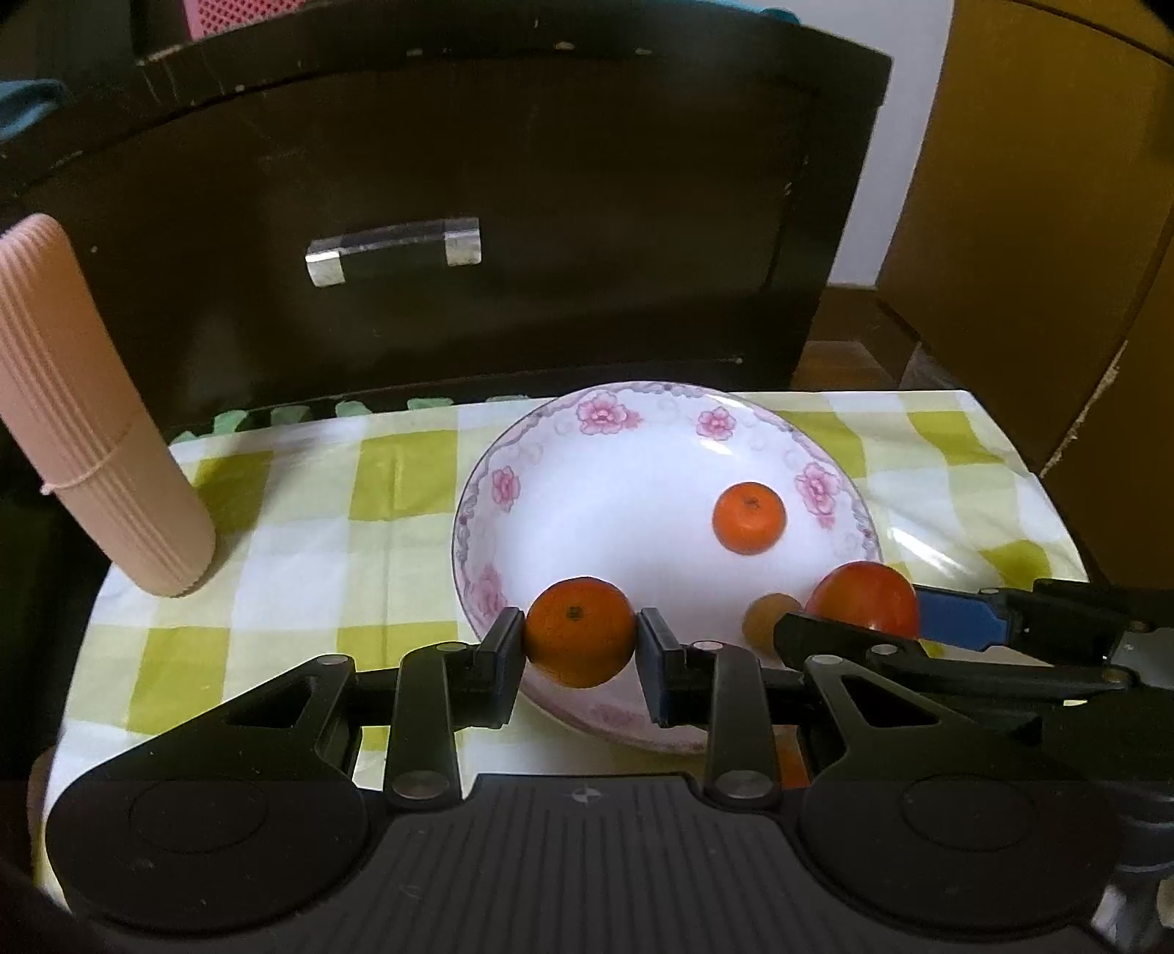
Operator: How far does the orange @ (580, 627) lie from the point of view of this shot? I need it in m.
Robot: 0.140 m
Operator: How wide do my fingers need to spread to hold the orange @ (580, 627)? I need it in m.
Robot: 0.030 m
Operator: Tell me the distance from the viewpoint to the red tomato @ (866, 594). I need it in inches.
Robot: 6.0 in
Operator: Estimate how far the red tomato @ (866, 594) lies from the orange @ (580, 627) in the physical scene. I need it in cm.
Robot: 8.9 cm
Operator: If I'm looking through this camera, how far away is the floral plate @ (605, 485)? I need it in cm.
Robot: 26.8 cm
